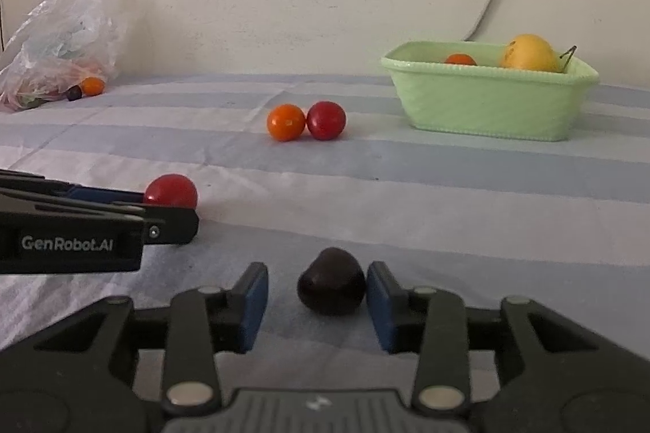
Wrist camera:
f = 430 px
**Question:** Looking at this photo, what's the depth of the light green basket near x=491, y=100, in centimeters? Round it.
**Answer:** About 28cm.

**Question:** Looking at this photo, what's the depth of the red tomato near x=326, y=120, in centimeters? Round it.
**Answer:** About 30cm.

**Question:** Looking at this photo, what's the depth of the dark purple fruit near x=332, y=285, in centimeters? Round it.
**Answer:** About 14cm.

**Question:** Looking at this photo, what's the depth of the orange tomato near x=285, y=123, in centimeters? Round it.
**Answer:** About 31cm.

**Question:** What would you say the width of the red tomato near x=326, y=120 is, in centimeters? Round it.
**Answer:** Approximately 3cm.

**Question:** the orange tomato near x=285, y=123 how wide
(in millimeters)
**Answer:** It measures about 28mm.

